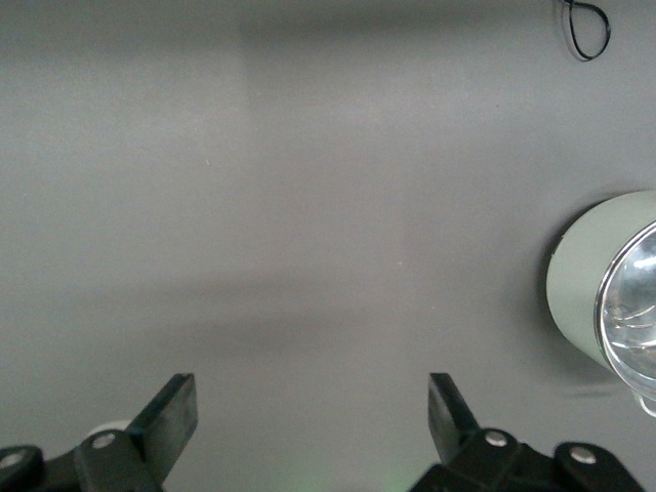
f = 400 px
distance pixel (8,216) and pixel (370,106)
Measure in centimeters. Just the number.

54.6

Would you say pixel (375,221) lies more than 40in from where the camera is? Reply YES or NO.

NO

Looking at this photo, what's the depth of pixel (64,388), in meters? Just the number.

0.634

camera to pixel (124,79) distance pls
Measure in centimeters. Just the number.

53.1

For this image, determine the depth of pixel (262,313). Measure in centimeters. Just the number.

59.9

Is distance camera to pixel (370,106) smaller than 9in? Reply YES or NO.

NO

